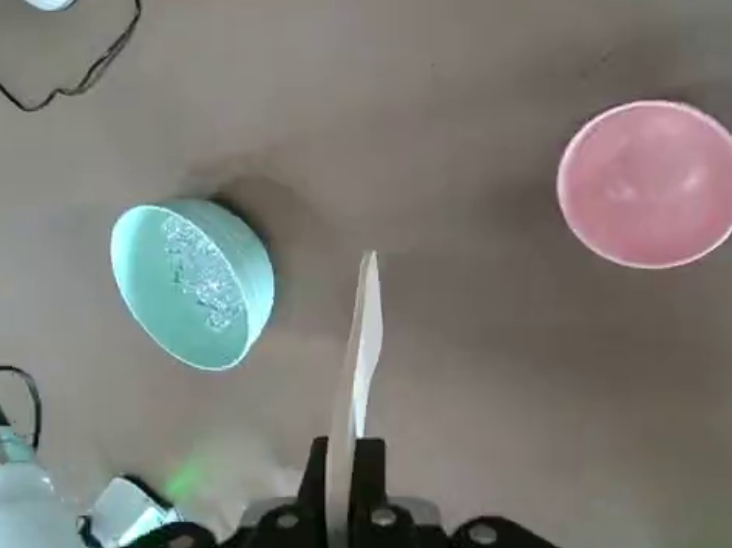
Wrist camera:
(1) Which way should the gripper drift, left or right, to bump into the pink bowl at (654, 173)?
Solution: right
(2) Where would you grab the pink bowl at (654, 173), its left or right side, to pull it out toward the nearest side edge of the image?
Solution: right
